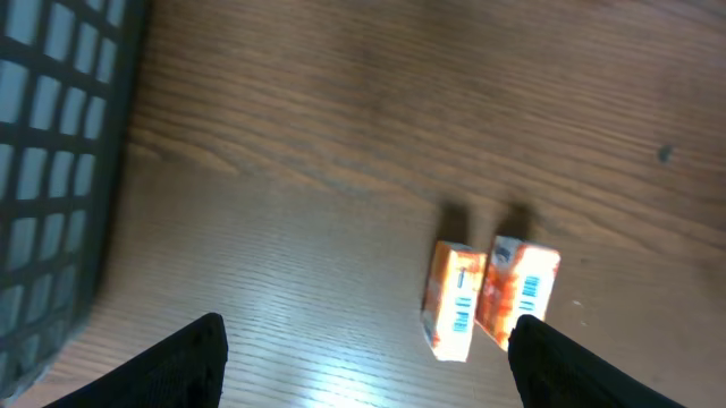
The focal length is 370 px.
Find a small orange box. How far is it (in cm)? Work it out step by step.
Pixel: (457, 265)
Edge pixels: (440, 359), (461, 245)
Span in pixels = sqrt((461 - 440)**2 + (359 - 245)**2) = 116 px
Real span ~ 7.8 cm
Distance = focal length * real span / span in pixels = 370 * 7.8 / 116 = 24.9 cm
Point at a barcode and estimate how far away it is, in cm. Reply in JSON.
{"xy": [533, 281], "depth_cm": 24.6}
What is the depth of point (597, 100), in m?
0.297
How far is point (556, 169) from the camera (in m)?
0.298
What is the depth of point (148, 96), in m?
0.281
